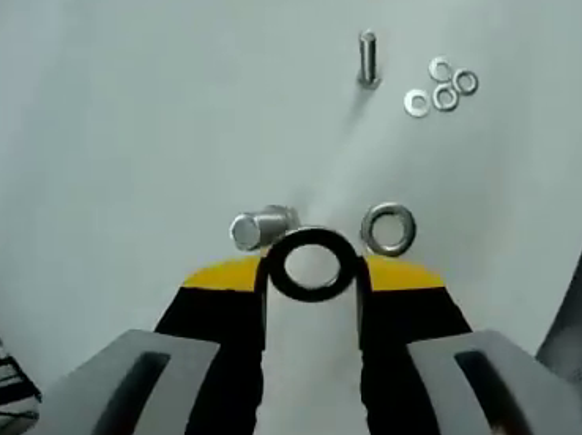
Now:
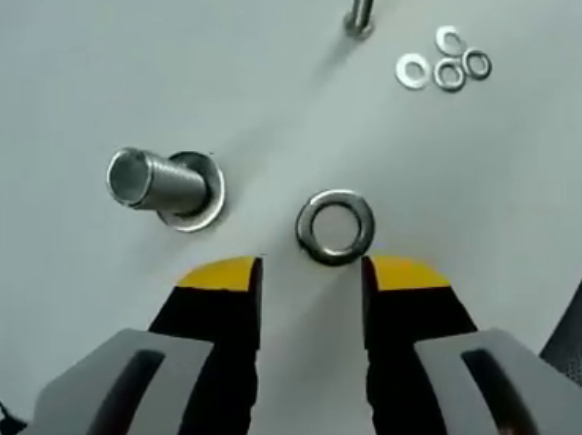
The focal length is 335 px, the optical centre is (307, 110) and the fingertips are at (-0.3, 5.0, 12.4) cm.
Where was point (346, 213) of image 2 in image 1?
[393, 219]
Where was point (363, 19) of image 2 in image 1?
[371, 74]
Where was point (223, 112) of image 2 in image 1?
[280, 168]
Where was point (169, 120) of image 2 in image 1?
[240, 182]
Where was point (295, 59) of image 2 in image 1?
[326, 116]
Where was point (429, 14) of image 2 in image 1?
[420, 50]
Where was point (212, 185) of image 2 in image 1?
[289, 221]
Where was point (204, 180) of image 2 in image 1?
[282, 218]
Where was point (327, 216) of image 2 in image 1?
[381, 223]
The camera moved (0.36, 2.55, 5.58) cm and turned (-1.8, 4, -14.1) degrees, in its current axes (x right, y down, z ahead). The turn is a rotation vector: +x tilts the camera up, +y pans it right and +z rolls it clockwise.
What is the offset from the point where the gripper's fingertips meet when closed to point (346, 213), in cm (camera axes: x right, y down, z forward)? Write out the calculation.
Same point in image 1: (393, 219)
Lens distortion: small
Corrected for the turn = (393, 219) rotated by (1.8, -4, 14.1) degrees = (341, 221)
Shift in y = 221 − 213 = 8 px, too small to triangulate
Estimated depth ≈ 15.2 cm
Right of the camera ≈ 1.8 cm
Down from the camera ≈ 4.9 cm
Offset = (right, down, depth) − fingertips = (1.8, 4.9, 15.2) − (-0.3, 5.0, 12.4) = (2.1, -0.1, 2.8) cm
Between the fingers? no
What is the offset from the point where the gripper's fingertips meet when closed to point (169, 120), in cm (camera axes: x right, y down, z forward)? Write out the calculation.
Same point in image 1: (240, 182)
Lens distortion: too large to triangulate
Estimated depth ≈ 16.6 cm
Right of the camera ≈ -7.3 cm
Down from the camera ≈ 0.5 cm
Offset = (right, down, depth) − fingertips = (-7.3, 0.5, 16.6) − (-0.3, 5.0, 12.4) = (-7.0, -4.5, 4.2) cm
Between the fingers? no
